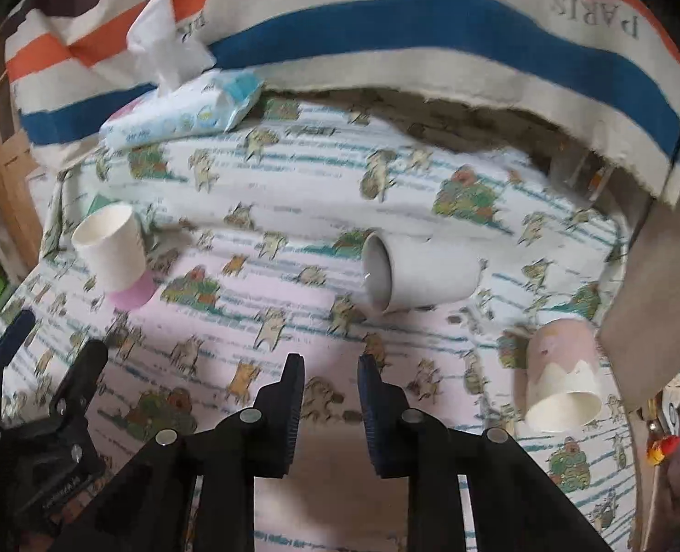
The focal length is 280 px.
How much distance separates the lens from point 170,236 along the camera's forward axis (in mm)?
357

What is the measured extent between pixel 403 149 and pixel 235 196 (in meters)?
0.189

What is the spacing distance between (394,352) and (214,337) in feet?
0.575

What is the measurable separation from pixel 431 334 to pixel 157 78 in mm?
444

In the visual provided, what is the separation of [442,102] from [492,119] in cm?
8.4

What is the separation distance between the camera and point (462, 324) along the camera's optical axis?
288mm

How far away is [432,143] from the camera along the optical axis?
0.968 ft

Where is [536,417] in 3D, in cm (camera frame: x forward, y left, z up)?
(18.9, -18.3, -12.7)

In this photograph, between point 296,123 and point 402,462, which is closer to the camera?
point 402,462

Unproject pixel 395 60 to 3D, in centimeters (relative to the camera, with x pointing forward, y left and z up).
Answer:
(21.3, -5.5, 21.0)

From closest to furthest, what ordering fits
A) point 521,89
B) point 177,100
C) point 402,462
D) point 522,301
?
1. point 402,462
2. point 521,89
3. point 177,100
4. point 522,301

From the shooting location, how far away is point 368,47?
0.220 metres

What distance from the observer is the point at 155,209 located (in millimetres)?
325

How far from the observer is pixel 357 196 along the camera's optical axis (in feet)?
0.930

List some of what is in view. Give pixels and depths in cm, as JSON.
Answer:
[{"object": "pink-and-cream cup", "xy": [560, 374], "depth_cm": 17.4}]

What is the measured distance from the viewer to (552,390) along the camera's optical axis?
171 mm

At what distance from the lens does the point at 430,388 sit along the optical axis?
0.233 meters

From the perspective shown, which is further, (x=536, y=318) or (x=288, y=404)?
(x=536, y=318)
